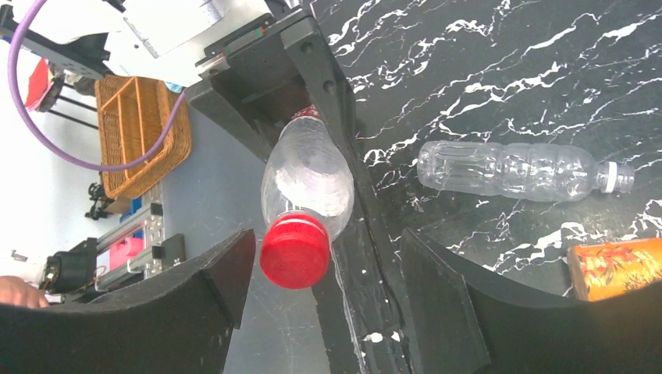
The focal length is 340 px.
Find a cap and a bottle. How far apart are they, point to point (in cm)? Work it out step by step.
Cap: at (295, 255), depth ≈ 15.0 cm
Bottle: at (532, 171), depth ≈ 35.1 cm
Gap in the image plane ≈ 23.0 cm
Depth gap = 35.1 - 15.0 = 20.1 cm
Straight-line distance = sqrt(gap in the image plane^2 + depth gap^2) = sqrt(23.0^2 + 20.1^2) = 30.5 cm
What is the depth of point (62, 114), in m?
2.12
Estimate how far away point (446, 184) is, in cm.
41.0
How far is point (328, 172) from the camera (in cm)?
19.9
